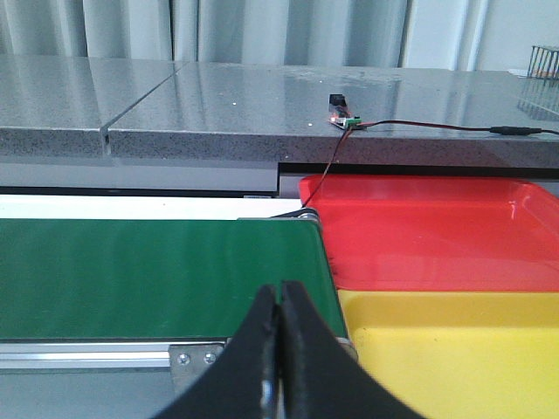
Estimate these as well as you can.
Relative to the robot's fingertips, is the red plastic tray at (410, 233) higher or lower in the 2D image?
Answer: The red plastic tray at (410, 233) is higher in the 2D image.
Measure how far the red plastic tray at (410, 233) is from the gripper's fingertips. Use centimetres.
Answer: 43.7 centimeters from the fingertips.
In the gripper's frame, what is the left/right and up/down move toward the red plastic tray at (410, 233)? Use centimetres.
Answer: Aligning the claw with the red plastic tray at (410, 233) in gripper coordinates takes 15.7 centimeters to the right and 15.2 centimeters down.
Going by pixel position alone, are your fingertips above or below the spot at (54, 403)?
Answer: In the frame, the fingertips are above the spot at (54, 403).
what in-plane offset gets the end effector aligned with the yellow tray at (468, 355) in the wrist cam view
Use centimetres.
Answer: Roughly 14.8 centimeters to the right and 16.6 centimeters down.
